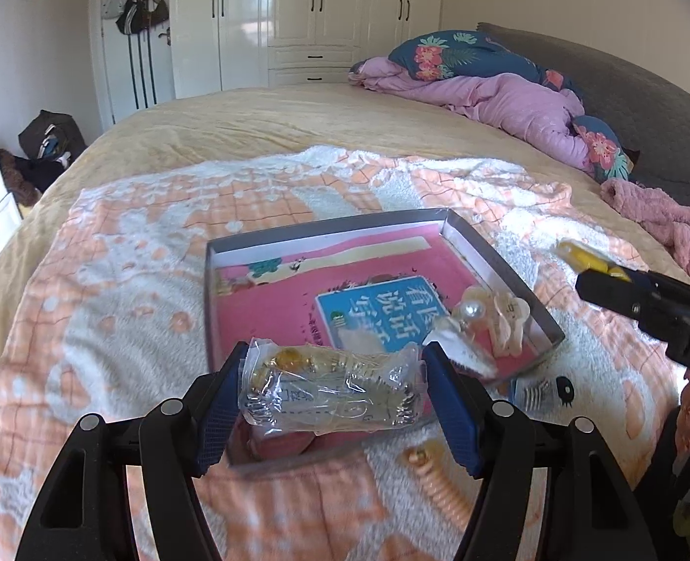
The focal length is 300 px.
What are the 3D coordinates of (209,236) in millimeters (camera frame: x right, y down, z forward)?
(-172, -56, 358)

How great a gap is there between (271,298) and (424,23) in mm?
3035

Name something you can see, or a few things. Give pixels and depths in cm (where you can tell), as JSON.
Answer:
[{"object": "shallow grey box", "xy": [499, 260], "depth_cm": 31.3}, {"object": "floral pillow", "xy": [460, 53], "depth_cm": 94.8}, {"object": "coiled peach hair tie", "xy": [440, 482]}, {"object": "small clear packet", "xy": [531, 393]}, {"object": "wide bed", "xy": [287, 122], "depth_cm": 76.7}, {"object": "orange-and-white fleecy blanket", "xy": [105, 315], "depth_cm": 24.9}]

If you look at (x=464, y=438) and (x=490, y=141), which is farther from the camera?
(x=490, y=141)

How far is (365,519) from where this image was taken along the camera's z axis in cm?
15.6

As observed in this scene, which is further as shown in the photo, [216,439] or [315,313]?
[315,313]

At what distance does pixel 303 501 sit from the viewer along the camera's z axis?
162 millimetres

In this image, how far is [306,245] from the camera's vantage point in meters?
0.34

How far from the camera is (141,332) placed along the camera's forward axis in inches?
9.53

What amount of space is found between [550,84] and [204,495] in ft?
5.61

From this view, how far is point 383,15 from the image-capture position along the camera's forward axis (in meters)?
1.87

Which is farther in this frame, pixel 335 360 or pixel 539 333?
pixel 539 333

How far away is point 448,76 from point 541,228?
1.02 m

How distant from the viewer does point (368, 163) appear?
0.51 meters

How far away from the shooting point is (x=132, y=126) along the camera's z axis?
2.774 feet

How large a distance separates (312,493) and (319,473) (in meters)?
0.02

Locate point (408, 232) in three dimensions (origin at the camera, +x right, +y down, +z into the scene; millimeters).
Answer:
(80, -61, 376)

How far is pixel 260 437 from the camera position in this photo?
18.7 centimetres
